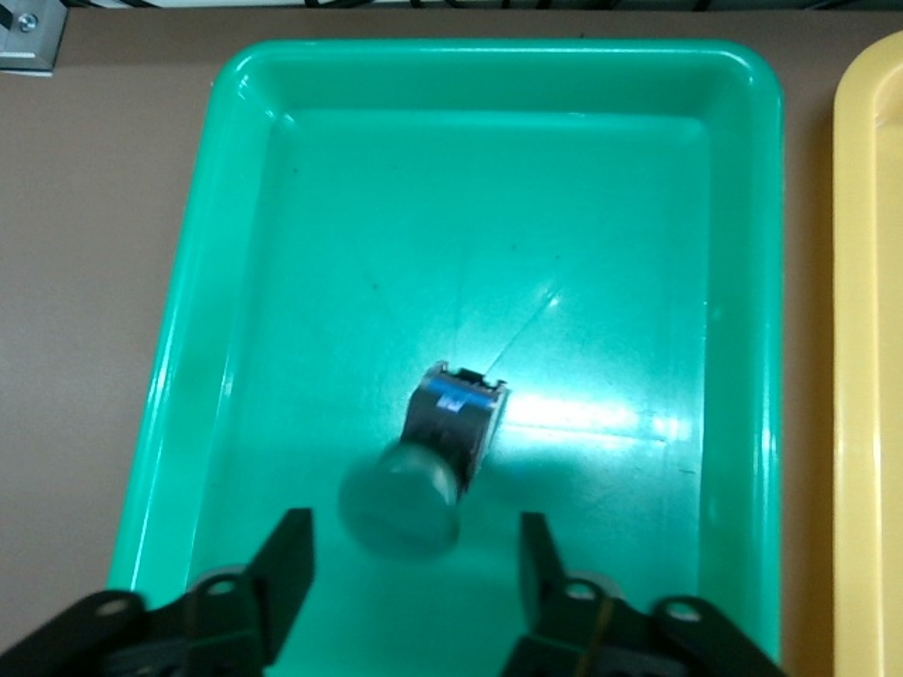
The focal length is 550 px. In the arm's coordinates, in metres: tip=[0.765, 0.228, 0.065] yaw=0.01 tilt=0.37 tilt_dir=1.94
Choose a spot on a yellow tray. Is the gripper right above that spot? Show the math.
Yellow tray: pixel (869, 95)
Spot straight below the gripper: (425, 534)
Offset right in the image ≈ 0.172 m
Offset up in the image ≈ 0.158 m
Image right, in the arm's axes = (cos(yaw), sin(yaw)) = (cos(0.01), sin(0.01)) = (1.000, 0.010)
Image up, in the arm's axes = (-sin(yaw), cos(yaw)) = (-0.010, 1.000)
Move = offset right × image right + offset up × image up = 0.172 × (1.000, 0.010) + 0.158 × (-0.010, 1.000) = (0.170, 0.160) m
Goal = tip + move = (0.765, 0.228) + (0.170, 0.160) = (0.935, 0.388) m
Distance to move = √(0.170² + 0.160²) = 0.233 m
Lined up (within 0.02 m)? 0.233 ≥ 0.02, so no
